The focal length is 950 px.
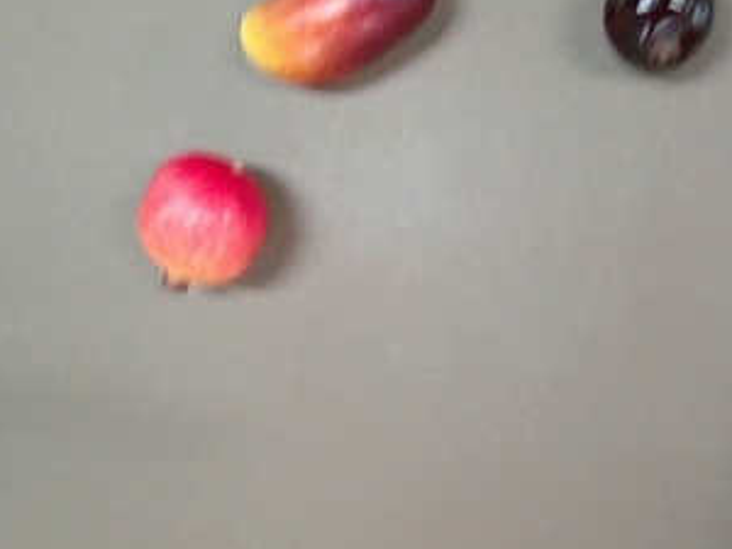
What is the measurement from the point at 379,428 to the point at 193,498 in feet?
0.477

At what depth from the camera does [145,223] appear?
591 mm

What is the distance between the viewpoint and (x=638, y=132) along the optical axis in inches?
22.23

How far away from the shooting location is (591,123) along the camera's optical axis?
1.880ft

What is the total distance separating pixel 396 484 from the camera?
61.3 centimetres

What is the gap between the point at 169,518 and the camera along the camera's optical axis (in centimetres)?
66.6

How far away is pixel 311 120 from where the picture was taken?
0.629 m

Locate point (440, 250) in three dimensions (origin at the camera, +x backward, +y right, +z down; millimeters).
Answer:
(-603, 48, -14)

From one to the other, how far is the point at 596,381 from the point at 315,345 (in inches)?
7.27

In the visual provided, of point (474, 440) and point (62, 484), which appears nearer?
point (474, 440)

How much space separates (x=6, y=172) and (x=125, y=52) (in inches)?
4.77

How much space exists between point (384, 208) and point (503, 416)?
5.98 inches

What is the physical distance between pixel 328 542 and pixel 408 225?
218 millimetres

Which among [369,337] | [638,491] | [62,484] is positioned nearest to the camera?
[638,491]

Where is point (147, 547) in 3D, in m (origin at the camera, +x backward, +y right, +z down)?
(-0.672, -0.153, 0.193)

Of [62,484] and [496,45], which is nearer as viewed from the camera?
[496,45]

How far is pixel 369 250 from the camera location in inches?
24.31

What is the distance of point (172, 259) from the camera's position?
58.8 cm

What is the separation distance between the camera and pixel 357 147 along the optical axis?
620 mm

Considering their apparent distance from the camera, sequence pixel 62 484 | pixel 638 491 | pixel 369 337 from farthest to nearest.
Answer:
1. pixel 62 484
2. pixel 369 337
3. pixel 638 491

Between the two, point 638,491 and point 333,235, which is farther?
point 333,235

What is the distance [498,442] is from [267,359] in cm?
16.5

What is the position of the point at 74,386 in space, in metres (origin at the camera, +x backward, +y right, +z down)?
(-0.687, -0.202, 0.080)
